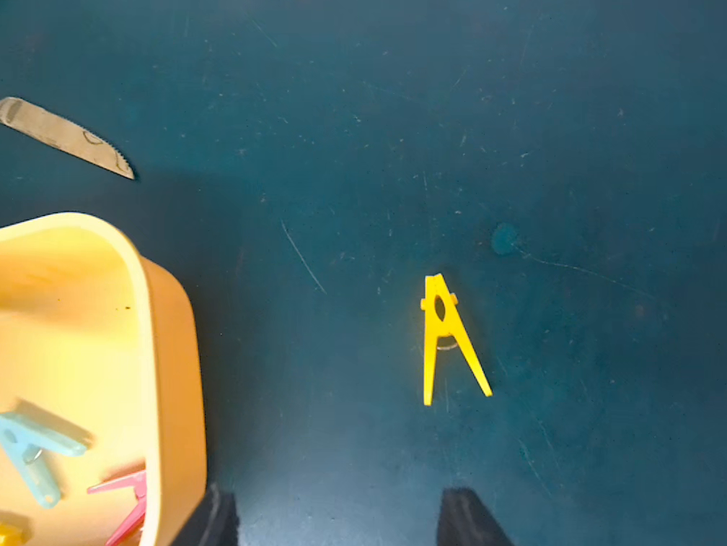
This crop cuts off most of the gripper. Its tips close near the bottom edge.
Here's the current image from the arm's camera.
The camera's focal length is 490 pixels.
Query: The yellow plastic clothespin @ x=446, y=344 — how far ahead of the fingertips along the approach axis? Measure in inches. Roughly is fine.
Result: 5 in
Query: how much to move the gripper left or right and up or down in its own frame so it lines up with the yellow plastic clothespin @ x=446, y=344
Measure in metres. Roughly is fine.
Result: right 0.06 m, then down 0.06 m
